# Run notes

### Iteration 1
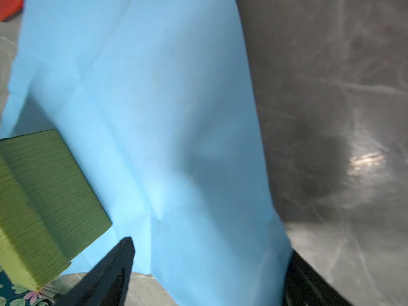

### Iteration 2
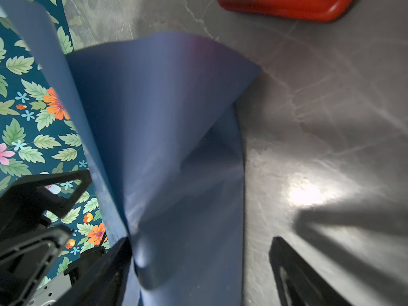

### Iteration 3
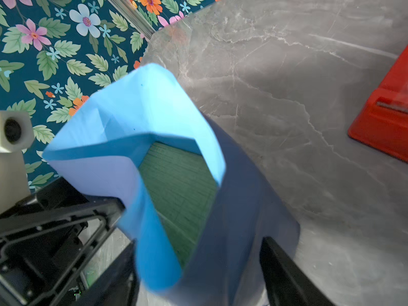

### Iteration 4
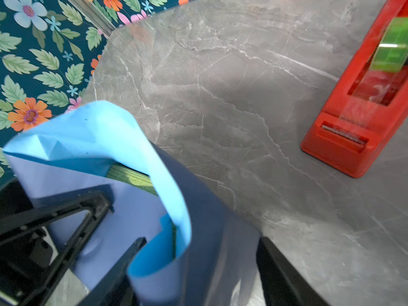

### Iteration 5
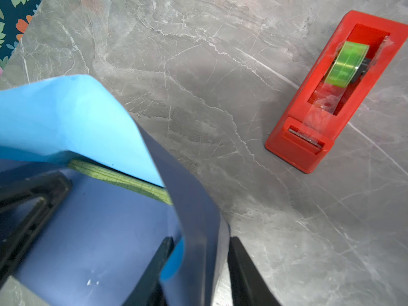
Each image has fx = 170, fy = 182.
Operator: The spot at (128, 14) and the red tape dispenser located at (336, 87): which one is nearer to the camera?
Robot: The red tape dispenser located at (336, 87)
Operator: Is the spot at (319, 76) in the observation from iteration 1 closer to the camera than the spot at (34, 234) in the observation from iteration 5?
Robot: Yes
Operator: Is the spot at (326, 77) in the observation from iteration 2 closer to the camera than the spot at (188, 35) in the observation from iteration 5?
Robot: Yes
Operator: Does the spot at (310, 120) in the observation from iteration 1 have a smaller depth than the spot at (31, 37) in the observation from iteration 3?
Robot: Yes
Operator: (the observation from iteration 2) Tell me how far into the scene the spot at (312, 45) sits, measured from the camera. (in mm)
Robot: Approx. 72 millimeters
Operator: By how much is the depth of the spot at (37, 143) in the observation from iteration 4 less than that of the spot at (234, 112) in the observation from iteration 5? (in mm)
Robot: 135 millimeters
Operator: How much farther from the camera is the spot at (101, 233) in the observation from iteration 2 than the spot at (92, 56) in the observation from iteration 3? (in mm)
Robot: 169 millimeters
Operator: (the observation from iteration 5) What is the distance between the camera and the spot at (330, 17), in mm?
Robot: Approx. 254 millimeters
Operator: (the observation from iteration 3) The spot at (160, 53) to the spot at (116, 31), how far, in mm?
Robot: Approx. 236 millimeters
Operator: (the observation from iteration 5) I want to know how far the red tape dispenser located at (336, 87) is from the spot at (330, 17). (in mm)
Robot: Approx. 163 millimeters
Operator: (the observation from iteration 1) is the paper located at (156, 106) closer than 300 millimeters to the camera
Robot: Yes
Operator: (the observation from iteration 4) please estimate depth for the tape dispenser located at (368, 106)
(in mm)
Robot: Approx. 147 millimeters
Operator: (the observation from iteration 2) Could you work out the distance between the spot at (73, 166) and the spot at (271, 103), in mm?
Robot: Approx. 767 millimeters
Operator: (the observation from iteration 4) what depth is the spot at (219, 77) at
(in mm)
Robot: Approx. 301 millimeters
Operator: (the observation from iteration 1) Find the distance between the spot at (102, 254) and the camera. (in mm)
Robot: Approx. 252 millimeters
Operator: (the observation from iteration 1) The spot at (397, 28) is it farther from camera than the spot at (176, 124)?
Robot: No
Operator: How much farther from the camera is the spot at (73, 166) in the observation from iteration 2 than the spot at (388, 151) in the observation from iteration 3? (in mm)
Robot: 479 millimeters
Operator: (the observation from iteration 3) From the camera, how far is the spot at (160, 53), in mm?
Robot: Approx. 541 millimeters
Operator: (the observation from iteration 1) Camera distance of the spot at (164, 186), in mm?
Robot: Approx. 139 millimeters
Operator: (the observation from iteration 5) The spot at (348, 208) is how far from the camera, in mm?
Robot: Approx. 194 millimeters
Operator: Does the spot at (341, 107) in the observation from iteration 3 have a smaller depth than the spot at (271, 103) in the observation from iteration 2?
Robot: No
